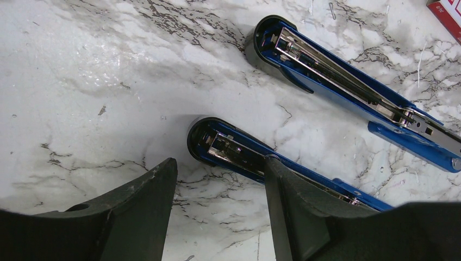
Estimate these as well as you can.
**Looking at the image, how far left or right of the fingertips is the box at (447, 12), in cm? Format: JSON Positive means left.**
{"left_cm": -19.2}

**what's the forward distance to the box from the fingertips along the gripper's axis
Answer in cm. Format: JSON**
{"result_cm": 12.5}

